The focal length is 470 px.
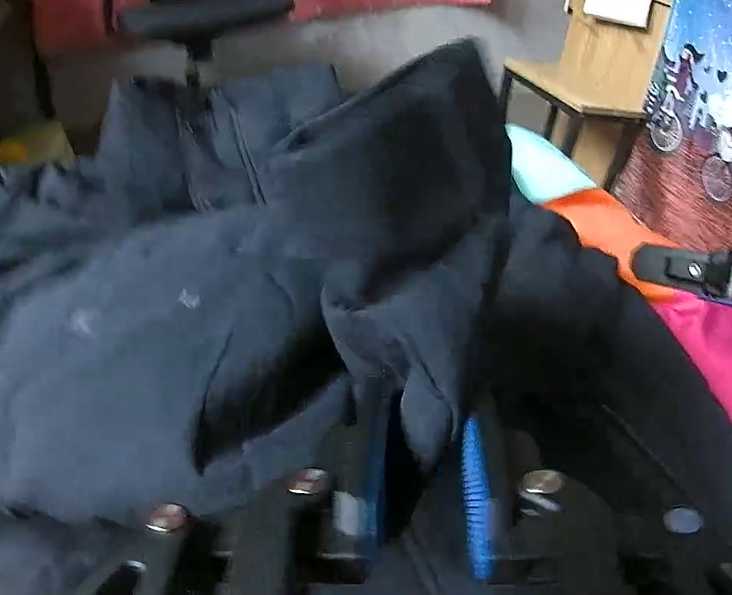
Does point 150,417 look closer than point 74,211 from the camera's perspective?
Yes

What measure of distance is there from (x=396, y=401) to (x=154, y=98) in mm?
392

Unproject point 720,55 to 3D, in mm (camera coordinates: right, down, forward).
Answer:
(691, -479, 633)

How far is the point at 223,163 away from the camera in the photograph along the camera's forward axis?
385mm

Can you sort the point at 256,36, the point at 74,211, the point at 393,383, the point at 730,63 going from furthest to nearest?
1. the point at 256,36
2. the point at 730,63
3. the point at 74,211
4. the point at 393,383

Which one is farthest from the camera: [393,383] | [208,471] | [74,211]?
[74,211]

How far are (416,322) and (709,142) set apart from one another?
97.2 cm

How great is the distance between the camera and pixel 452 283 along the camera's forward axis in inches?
4.59

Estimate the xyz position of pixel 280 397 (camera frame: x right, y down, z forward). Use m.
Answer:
(-0.031, 0.036, 0.163)

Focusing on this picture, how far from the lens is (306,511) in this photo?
7.3 centimetres

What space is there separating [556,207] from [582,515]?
426 mm

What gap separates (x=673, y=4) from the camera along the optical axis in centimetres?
71.0

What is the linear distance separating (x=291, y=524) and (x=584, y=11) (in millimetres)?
1465

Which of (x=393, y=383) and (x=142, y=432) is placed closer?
(x=393, y=383)

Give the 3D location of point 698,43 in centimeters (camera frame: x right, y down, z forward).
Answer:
(67.9, -52.6, 67.9)

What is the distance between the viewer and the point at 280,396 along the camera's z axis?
0.16 meters

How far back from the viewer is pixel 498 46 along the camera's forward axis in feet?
5.87

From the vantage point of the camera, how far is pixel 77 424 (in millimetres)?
149

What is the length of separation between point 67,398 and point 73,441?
0.061 feet

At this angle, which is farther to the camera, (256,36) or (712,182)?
(256,36)

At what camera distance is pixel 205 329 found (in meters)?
0.17

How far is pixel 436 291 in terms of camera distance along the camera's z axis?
0.12 metres

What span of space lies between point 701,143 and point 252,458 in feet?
3.32
